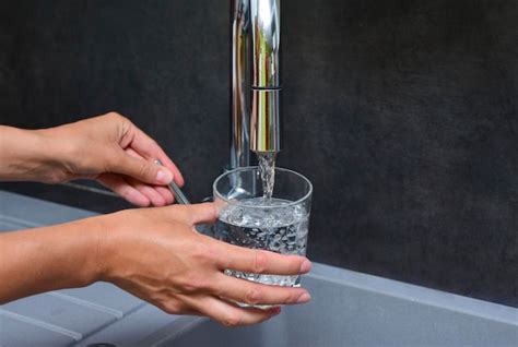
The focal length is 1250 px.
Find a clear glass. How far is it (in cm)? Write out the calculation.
Location: (263, 216)
Opposite edges: (238, 168), (299, 284)
Size in the image = sqrt((299 - 238)^2 + (284 - 168)^2) = 131 px
Real size: about 10.0 cm
Distance from the camera = focal length * real size / size in the image = 1250 * 10.0 / 131 = 95.4 cm
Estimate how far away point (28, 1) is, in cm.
136.9
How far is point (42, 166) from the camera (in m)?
1.110
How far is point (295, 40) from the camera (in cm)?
119.3
